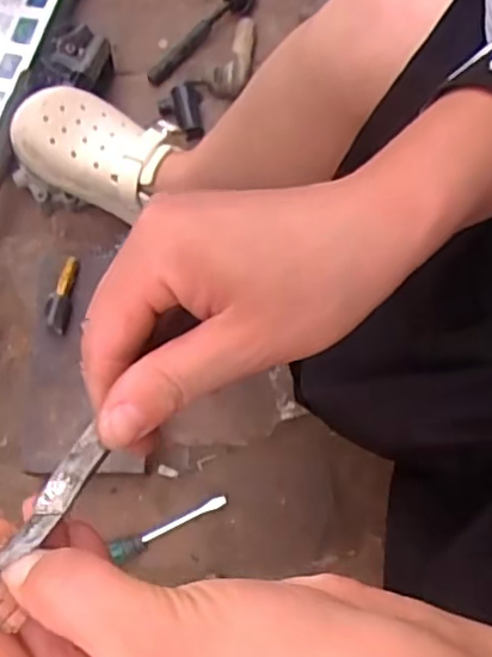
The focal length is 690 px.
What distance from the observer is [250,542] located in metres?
0.71

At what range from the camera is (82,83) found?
0.75 metres

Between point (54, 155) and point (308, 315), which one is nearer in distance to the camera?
point (308, 315)

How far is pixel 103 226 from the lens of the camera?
784 millimetres

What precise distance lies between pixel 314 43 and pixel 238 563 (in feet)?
1.69

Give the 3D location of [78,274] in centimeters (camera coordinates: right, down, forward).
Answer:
(-17.0, -5.5, 69.2)

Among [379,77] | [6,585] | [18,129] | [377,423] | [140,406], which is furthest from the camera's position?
[18,129]

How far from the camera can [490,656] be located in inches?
8.16

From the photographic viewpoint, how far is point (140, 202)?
0.70m

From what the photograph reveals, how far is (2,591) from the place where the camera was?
200mm

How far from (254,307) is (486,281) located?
0.23 metres

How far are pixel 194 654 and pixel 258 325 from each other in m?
0.10

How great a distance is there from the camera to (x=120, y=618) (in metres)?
0.18

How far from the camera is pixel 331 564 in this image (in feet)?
2.35

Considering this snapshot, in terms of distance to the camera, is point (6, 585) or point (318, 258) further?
point (318, 258)

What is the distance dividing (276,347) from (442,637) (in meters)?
0.10

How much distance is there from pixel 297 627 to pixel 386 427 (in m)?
0.28

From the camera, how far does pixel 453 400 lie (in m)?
0.43

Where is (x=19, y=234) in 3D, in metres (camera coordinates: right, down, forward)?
(-0.256, -0.106, 0.770)

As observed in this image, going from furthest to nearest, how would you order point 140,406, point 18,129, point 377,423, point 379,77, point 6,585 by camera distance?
point 18,129 → point 377,423 → point 379,77 → point 140,406 → point 6,585

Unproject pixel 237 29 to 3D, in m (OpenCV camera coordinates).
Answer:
(-0.011, -0.365, 0.840)

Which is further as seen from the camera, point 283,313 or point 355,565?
point 355,565

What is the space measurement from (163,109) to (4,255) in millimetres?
257
